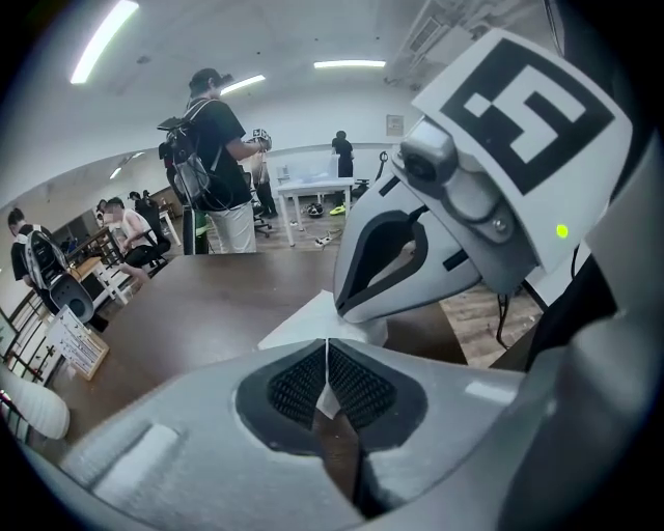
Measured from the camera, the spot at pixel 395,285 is 10.8 cm away.
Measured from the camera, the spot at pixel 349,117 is 302.2 cm away.
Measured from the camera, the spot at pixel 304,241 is 218.4 cm away.
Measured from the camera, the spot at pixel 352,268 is 12.7 cm away.
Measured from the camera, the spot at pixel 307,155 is 358.9 cm away.
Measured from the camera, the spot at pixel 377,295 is 11.5 cm away.
